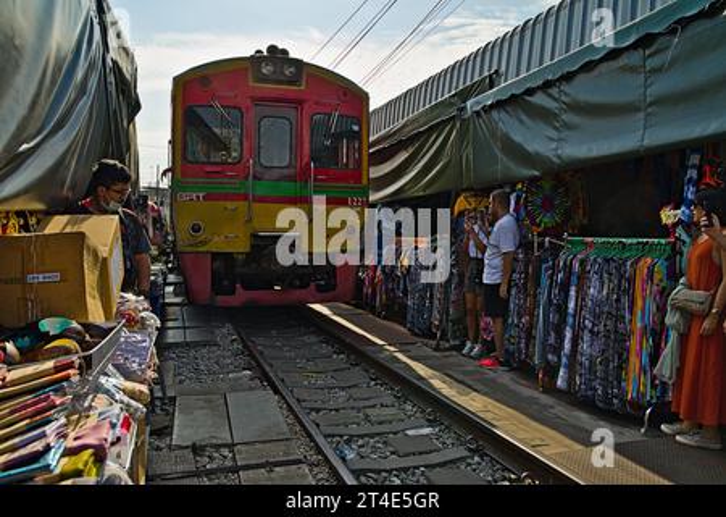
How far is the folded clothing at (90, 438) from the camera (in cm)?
208.8
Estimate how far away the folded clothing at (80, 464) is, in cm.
195.3
